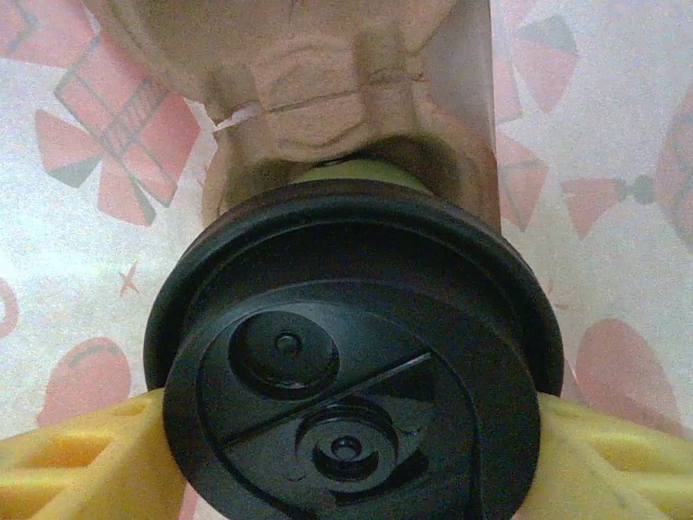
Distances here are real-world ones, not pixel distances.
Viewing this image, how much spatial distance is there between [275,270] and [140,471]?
1.51 inches

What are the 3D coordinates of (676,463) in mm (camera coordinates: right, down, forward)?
(50, 30, 63)

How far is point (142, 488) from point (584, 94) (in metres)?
0.177

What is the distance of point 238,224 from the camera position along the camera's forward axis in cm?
7.6

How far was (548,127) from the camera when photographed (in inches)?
6.35

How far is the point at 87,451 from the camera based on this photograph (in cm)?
7.3

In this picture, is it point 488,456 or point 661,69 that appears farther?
point 661,69

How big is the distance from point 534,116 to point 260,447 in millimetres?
149

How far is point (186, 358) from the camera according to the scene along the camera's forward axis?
7.2 centimetres

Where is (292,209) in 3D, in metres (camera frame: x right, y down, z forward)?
(-0.009, -0.009, 0.074)

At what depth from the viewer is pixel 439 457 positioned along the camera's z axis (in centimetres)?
8.0

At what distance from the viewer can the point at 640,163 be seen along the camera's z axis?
0.163 metres

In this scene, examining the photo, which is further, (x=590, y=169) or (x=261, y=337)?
(x=590, y=169)

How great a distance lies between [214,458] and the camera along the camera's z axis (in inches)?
3.18

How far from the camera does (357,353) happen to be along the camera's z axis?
0.072m

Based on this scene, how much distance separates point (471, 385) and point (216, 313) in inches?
1.72
